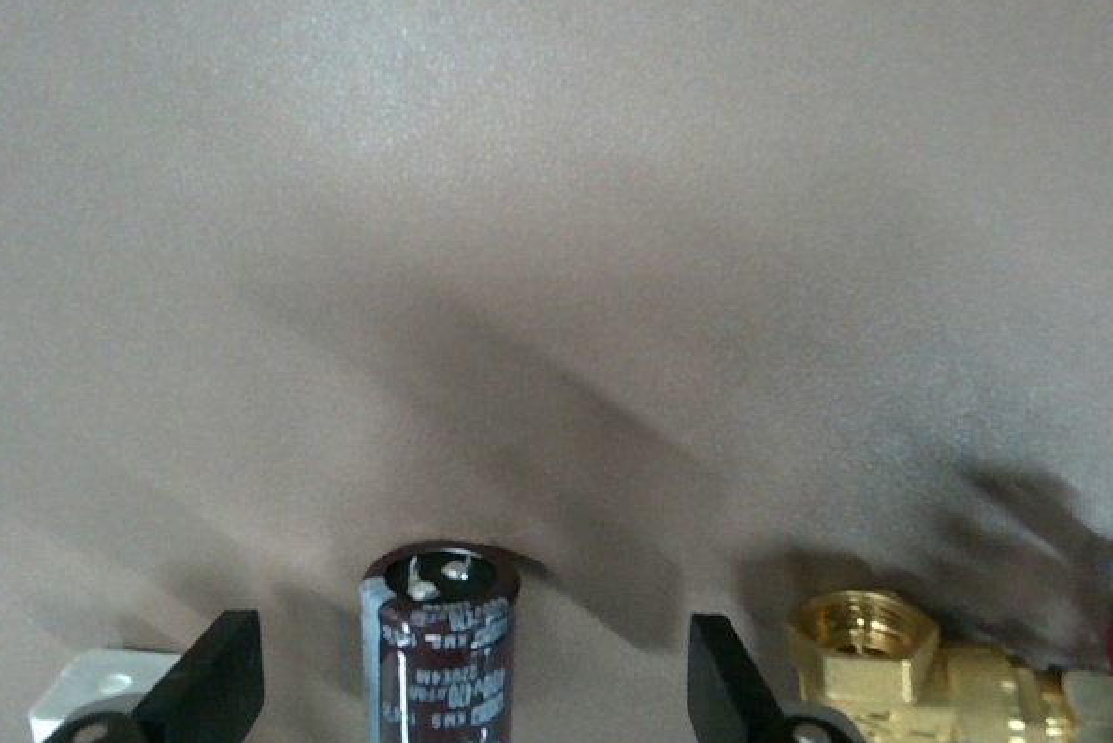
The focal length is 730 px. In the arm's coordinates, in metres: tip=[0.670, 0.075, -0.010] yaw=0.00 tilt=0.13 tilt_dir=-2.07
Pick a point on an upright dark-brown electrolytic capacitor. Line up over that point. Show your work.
Upright dark-brown electrolytic capacitor: pixel (440, 682)
Spot straight below the gripper: (475, 652)
Gap right in the image ≈ -0.002 m
Gap up in the image ≈ 0.015 m, ignoring height (the point only appears below the landing spot because of the viewpoint)
Image right, in the arm's axes = (cos(yaw), sin(yaw)) = (cos(0.00), sin(0.00)) = (1.000, 0.000)
Image up, in the arm's axes = (-sin(yaw), cos(yaw)) = (0.000, 1.000)
Move = gap right × image right + gap up × image up = -0.002 × (1.000, 0.000) + 0.015 × (0.000, 1.000) = (-0.002, 0.015) m
Target = tip + move = (0.670, 0.075) + (-0.002, 0.015) = (0.668, 0.090) m
Length of the move = √((-0.002)² + 0.015²) = 0.015 m
Lined up before moving (within 0.02 m)? 0.015 < 0.02, so yes
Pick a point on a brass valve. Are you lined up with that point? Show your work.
Brass valve: pixel (880, 661)
Spot straight below the gripper: (475, 652)
Gap right in the image ≈ 0.076 m
Gap up in the image ≈ 0.019 m
Image right, in the arm's axes = (cos(yaw), sin(yaw)) = (cos(0.00), sin(0.00)) = (1.000, 0.000)
Image up, in the arm's axes = (-sin(yaw), cos(yaw)) = (0.000, 1.000)
Move = gap right × image right + gap up × image up = 0.076 × (1.000, 0.000) + 0.019 × (0.000, 1.000) = (0.076, 0.019) m
Target = tip + move = (0.670, 0.075) + (0.076, 0.019) = (0.746, 0.094) m
Length of the move = √(0.076² + 0.019²) = 0.078 m
Lined up (within 0.02 m)? 0.078 ≥ 0.02, so no
